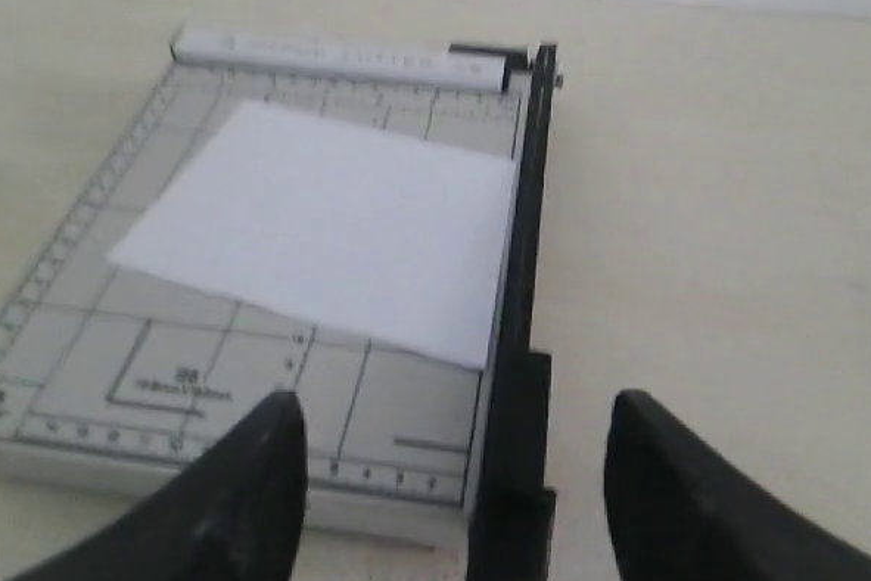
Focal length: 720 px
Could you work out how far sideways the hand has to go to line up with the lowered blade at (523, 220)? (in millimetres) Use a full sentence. To be in line with the lowered blade at (523, 220), the fingertips should slide 26 millimetres right.
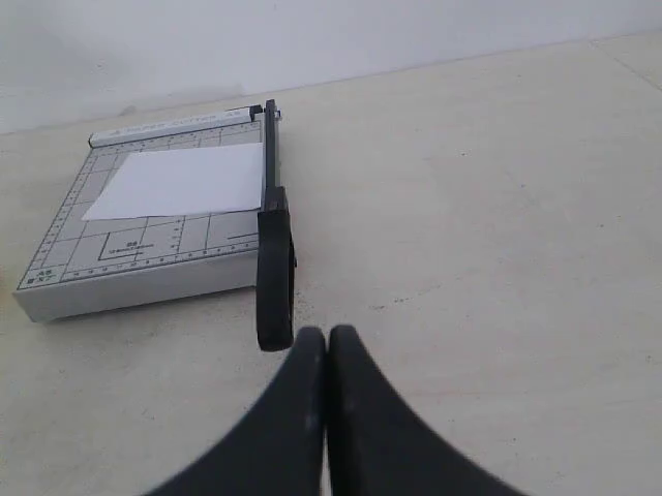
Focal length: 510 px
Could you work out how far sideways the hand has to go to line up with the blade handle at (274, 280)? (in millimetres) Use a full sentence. To be in line with the blade handle at (274, 280), the fingertips should slide 29 millimetres left.
